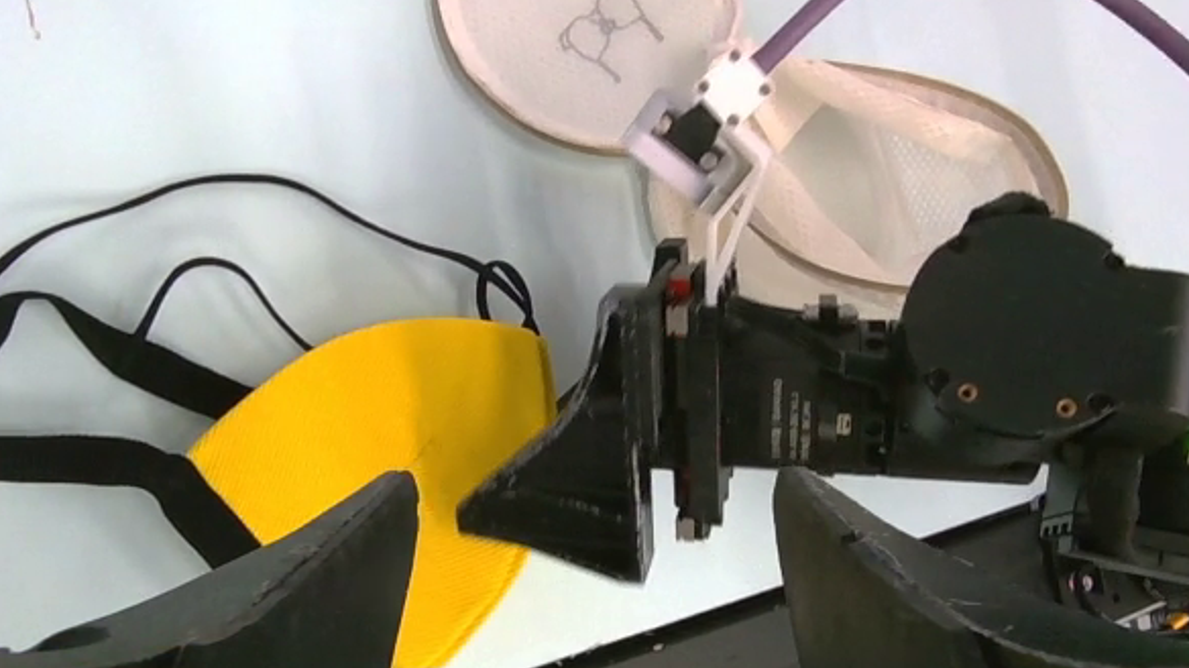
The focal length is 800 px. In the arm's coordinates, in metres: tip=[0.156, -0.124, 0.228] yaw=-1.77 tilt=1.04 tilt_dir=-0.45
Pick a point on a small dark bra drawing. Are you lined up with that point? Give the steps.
Small dark bra drawing: at (617, 9)
Spot straight below the gripper: (396, 476)
Offset right in the picture ≈ 0.107 m
Offset up in the picture ≈ 0.239 m
Picture right, in the arm's axes = (cos(yaw), sin(yaw)) = (cos(-1.77), sin(-1.77)) = (-0.198, -0.980)
Picture up, in the arm's axes = (-sin(yaw), cos(yaw)) = (0.980, -0.198)
Move = offset right * picture right + offset up * picture up = 0.107 * (-0.198, -0.980) + 0.239 * (0.980, -0.198) = (0.213, -0.152) m
Target = tip + move = (0.156, -0.124) + (0.213, -0.152) = (0.369, -0.276) m
Distance to move = sqrt(0.213^2 + (-0.152)^2) = 0.262 m
Lined up (within 0.02 m)? 0.262 >= 0.02, so no
